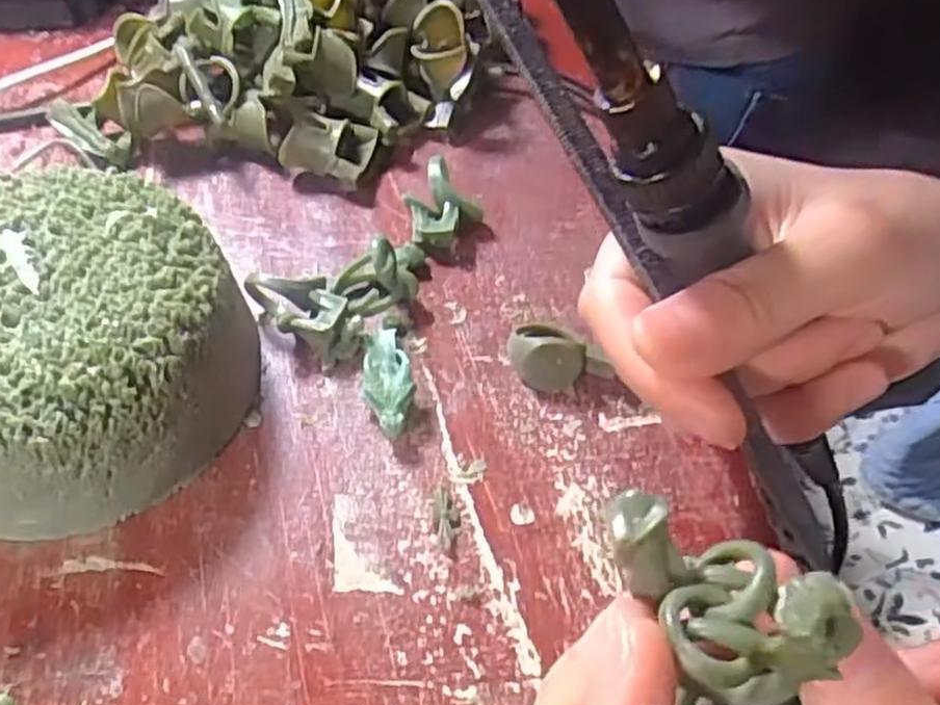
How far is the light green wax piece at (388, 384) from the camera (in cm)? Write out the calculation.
Opposite edges: (374, 331), (399, 436)
True size ≈ 3.4 cm
Size in pixels = √((399 − 374)² + (436 − 331)²) = 108 px
Focal length ≈ 790 px
Distance from the camera = focal length × true size ÷ size in pixels = 790 × 3.4 ÷ 108 = 24.9 cm
